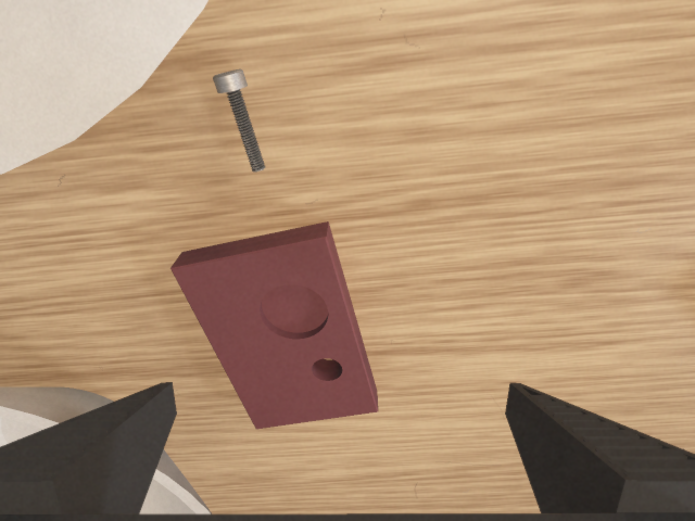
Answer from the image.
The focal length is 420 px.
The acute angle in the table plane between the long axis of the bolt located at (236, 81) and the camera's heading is 14 degrees.
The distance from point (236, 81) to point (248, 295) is 6.1cm.
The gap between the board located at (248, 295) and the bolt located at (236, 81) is 2.1cm.
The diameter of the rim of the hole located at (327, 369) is 1.1cm.
